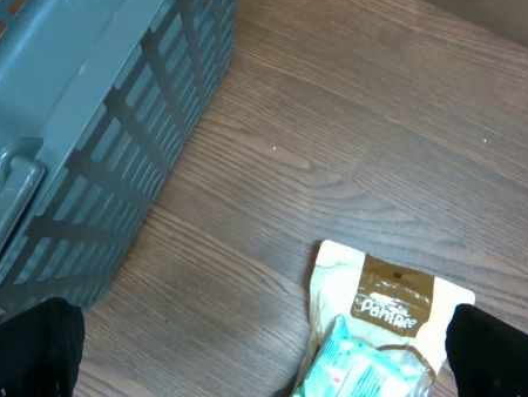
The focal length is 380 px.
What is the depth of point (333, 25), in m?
0.461
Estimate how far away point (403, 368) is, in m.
0.319
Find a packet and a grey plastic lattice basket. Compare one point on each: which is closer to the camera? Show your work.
Packet: pixel (383, 304), depth: about 34.9 cm
Grey plastic lattice basket: pixel (54, 73), depth: about 41.9 cm
Comparison: 34.9 < 41.9
Closer to the camera: packet
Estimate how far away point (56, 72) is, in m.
0.419
